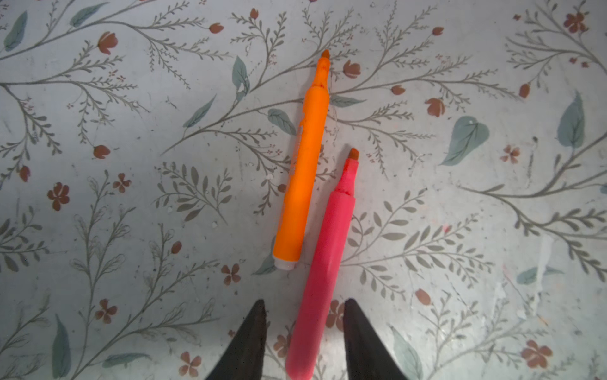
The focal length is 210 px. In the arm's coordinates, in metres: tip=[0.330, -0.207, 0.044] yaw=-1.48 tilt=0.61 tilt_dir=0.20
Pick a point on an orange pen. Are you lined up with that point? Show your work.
Orange pen: at (302, 173)
Spot straight below the gripper: (305, 297)
Gap right in the image: about 0.000 m
Gap up in the image: about 0.062 m
Image right, in the arm's axes = (cos(yaw), sin(yaw)) = (cos(-1.48), sin(-1.48)) = (0.091, -0.996)
Image up, in the arm's axes = (-sin(yaw), cos(yaw)) = (0.996, 0.091)
Move = gap right * image right + gap up * image up = 0.000 * (0.091, -0.996) + 0.062 * (0.996, 0.091) = (0.062, 0.006) m
New position = tip + move = (0.330, -0.207) + (0.062, 0.006) = (0.392, -0.201) m
Distance to move = sqrt(0.062^2 + 0.006^2) = 0.062 m
Lined up (within 0.02 m)? 0.062 >= 0.02, so no
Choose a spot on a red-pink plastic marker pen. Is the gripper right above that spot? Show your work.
Red-pink plastic marker pen: at (306, 338)
Spot straight below the gripper: (305, 297)
Gap right in the image: about 0.001 m
Gap up in the image: about -0.020 m
Image right, in the arm's axes = (cos(yaw), sin(yaw)) = (cos(-1.48), sin(-1.48)) = (0.091, -0.996)
Image up, in the arm's axes = (-sin(yaw), cos(yaw)) = (0.996, 0.091)
Move = gap right * image right + gap up * image up = 0.001 * (0.091, -0.996) + (-0.020) * (0.996, 0.091) = (-0.020, -0.003) m
New position = tip + move = (0.330, -0.207) + (-0.020, -0.003) = (0.310, -0.210) m
Distance to move = sqrt((-0.020)^2 + (-0.003)^2) = 0.02022 m
Lined up (within 0.02 m)? 0.02022 >= 0.02, so no
